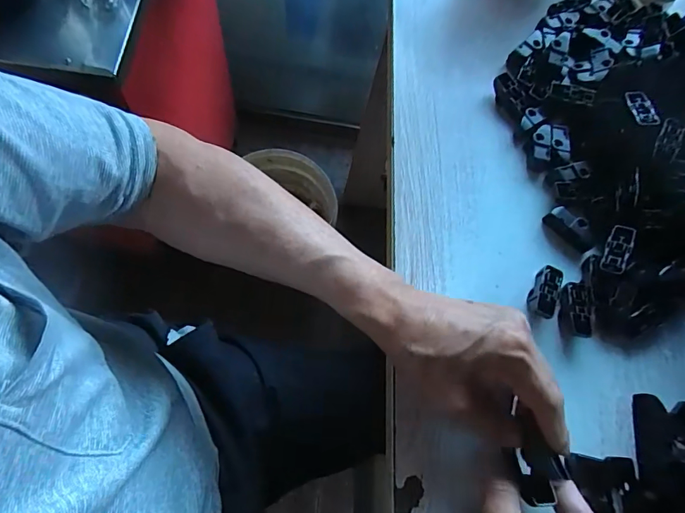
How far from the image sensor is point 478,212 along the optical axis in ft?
1.316

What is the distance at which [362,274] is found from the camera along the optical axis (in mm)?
306

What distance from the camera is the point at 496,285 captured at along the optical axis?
0.377 meters

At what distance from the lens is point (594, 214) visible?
1.282ft

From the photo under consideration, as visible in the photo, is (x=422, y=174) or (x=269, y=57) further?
(x=269, y=57)

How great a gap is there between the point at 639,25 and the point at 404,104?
0.857 feet

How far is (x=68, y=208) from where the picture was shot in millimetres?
280

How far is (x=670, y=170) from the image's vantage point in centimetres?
38.4

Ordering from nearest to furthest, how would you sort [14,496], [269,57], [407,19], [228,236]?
[14,496] → [228,236] → [407,19] → [269,57]

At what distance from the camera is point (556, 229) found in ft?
1.290

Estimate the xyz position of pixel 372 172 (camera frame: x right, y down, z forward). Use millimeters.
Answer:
(91, -253, 1312)

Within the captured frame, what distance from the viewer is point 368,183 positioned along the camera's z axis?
4.359ft

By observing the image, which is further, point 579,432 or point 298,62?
point 298,62

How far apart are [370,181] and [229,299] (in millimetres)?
574

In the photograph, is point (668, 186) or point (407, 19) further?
point (407, 19)

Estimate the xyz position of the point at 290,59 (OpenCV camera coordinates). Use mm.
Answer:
(-152, -571, 1263)

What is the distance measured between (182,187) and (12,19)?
1.316 ft

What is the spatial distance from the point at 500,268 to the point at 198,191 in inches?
10.16

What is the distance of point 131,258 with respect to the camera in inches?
37.91

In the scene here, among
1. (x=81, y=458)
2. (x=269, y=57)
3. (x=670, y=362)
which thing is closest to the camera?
(x=81, y=458)

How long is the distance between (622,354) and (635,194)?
0.456ft

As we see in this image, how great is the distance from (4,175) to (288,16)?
108.6cm

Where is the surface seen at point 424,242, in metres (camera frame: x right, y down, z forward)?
(0.072, -0.012, 0.380)
